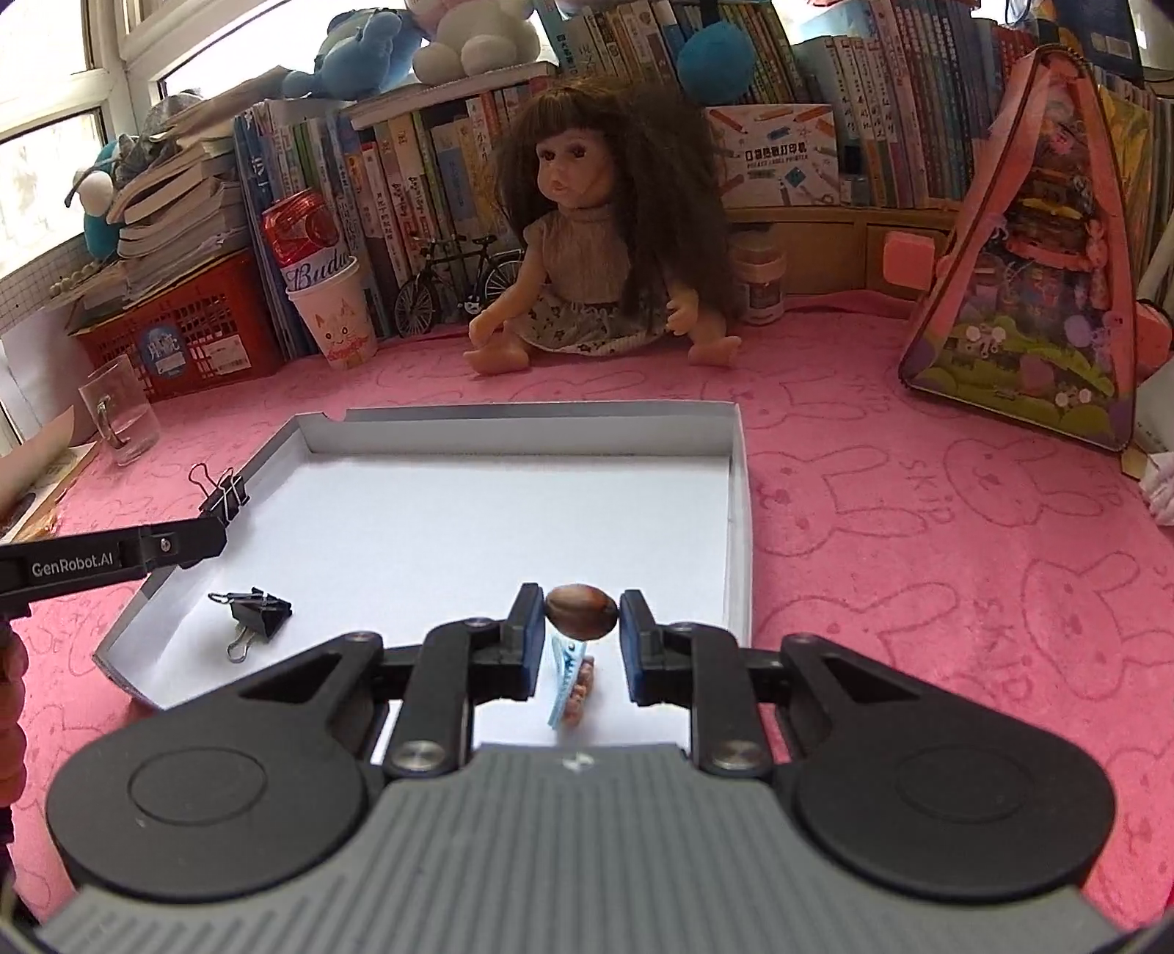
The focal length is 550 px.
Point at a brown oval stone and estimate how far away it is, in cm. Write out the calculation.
Position in the image: (580, 610)
Edges: (581, 584), (581, 640)
Apparent size = 640 - 584 = 56 px
True size ≈ 1.5 cm
Depth = focal length · true size / apparent size = 550 · 1.5 / 56 = 14.7 cm
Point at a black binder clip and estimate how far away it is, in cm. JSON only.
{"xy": [226, 494], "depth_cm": 28.6}
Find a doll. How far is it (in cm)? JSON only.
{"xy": [609, 197], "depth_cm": 37.0}
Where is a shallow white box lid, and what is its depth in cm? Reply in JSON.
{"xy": [393, 521], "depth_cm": 29.3}
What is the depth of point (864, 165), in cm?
39.3
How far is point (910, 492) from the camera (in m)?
0.252
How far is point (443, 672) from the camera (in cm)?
7.7
